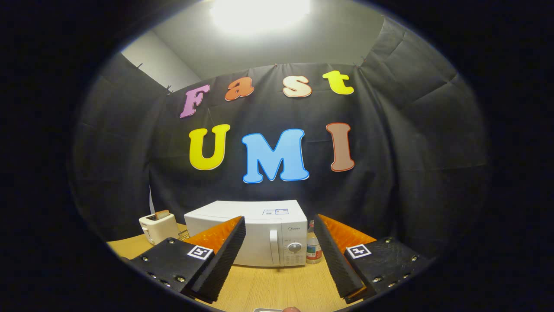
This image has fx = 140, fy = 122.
Q: Relative to the surface at (221, 118), how far back does the surface at (245, 60) sit? Tell me briefly.
A: Approximately 109.3 cm.
Q: what depth is the surface at (357, 251) at
Tell me briefly.
A: Maybe 6.5 cm.
Q: checking depth order, the surface at (204, 138) or the surface at (378, 121) nearer the camera? Tell me briefly.
A: The surface at (378, 121) is closer to the camera.
Q: Depth reading at the surface at (375, 74)? Tell me briefly.
A: Depth: 66.5 cm.
Q: Report the point-to-point distance between the surface at (378, 121) and the surface at (172, 199). Tell me briefly.
A: Just about 148.9 cm.
Q: What's the camera depth reading for the surface at (172, 199)? Tell me briefly.
A: 76.3 cm, roughly.
